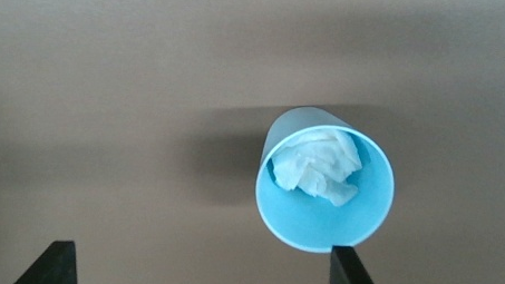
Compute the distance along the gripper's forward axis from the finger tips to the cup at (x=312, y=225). Roughly 11.0 centimetres ahead of the tips.
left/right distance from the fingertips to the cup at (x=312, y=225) 6.2 centimetres right, roughly.
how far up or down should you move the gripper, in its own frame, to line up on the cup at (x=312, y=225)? It's 2.4 centimetres down in the gripper's frame.
